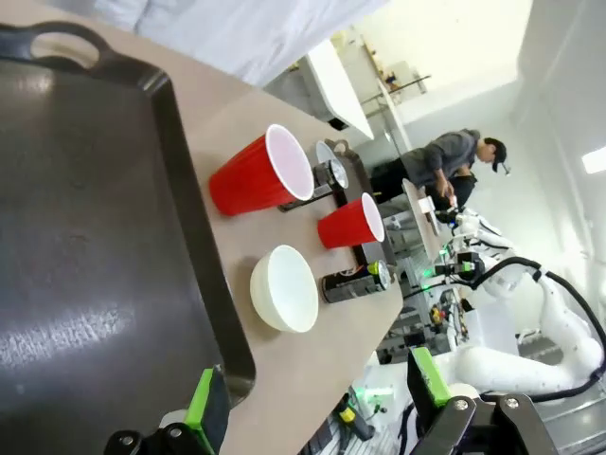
How far off is the point at [122, 190] from whoever took this picture in inches? Digits only.
12.0
Tell me if the point at [511, 153] is nearer to the camera than 100 inches.
No.
Not the pixel distance, the real one: how far is the point at [249, 41] from the point at [453, 412] in inches? Digits only.
25.6
The point at [89, 418] from the point at [212, 429], distance in inches? Digits only.
7.5
Judging by depth only, is the point at [89, 418] nearer to the viewer than the point at [212, 429]?
No.
Which has the lower depth value, the point at [249, 41] or the point at [486, 428]?
point at [486, 428]
